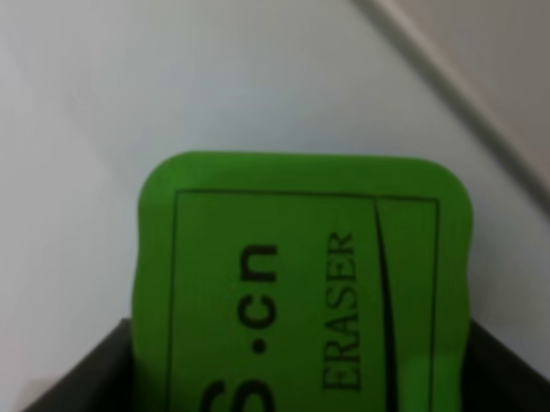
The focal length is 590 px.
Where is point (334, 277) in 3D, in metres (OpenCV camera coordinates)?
(0.010, 0.011, 0.096)

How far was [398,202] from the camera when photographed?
0.315 ft

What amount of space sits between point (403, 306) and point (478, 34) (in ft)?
0.23

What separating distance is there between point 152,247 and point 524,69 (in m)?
0.09

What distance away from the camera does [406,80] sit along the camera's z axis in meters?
0.14

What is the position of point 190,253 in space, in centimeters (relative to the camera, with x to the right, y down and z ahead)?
(-1.4, 0.8, 9.6)

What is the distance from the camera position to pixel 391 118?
13.7cm

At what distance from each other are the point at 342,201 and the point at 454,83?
56 mm

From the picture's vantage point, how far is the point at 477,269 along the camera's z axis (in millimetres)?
139

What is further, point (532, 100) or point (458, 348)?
point (532, 100)

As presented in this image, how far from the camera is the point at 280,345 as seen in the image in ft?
0.31

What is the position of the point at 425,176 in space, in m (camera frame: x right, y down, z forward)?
(0.024, -0.005, 0.096)

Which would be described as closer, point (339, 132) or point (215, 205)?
point (215, 205)

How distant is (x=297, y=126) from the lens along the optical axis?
0.14m

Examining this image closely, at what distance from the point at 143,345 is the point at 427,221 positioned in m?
0.05

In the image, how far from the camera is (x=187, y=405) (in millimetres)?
96

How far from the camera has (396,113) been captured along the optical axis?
13.7cm

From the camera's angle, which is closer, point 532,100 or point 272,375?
point 272,375

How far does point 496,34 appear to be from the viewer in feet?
0.43

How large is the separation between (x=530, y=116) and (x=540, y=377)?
0.07 meters

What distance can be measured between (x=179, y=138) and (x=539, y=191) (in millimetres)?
84
